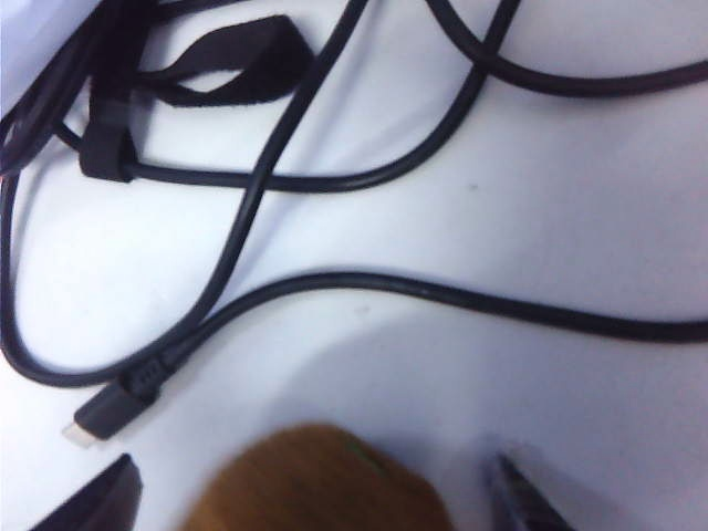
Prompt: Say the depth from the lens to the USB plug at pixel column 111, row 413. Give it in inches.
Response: 4.9 in

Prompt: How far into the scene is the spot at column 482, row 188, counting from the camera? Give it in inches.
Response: 4.3 in

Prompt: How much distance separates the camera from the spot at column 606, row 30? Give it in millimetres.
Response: 106 mm

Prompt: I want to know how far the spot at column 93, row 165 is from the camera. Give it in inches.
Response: 5.4 in

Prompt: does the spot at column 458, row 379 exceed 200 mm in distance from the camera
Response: no

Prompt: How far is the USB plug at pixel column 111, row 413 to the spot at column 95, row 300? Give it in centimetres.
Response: 3.2 cm

